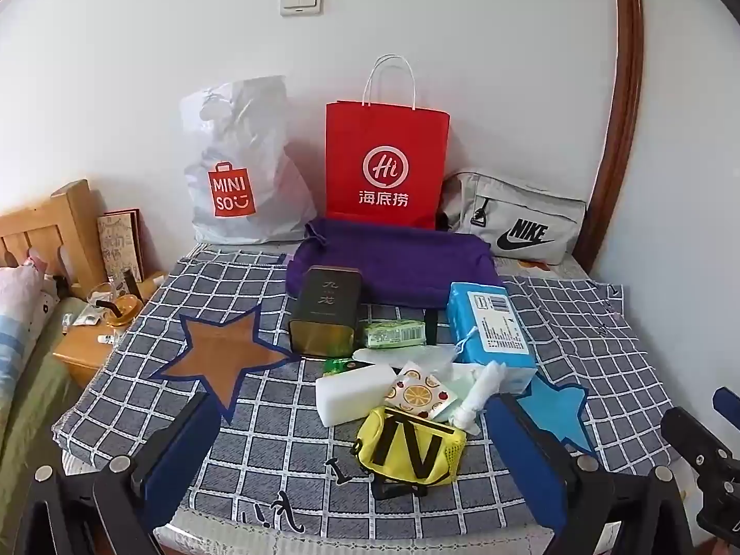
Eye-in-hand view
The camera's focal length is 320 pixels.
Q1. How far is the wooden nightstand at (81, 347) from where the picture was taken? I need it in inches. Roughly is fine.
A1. roughly 22 inches

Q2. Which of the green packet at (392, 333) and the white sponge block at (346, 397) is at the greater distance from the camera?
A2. the green packet

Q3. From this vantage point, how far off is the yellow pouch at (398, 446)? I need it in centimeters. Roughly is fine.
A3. roughly 29 centimeters

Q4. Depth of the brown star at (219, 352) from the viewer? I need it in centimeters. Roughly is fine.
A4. roughly 39 centimeters

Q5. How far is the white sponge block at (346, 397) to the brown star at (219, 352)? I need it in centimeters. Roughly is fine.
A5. roughly 19 centimeters

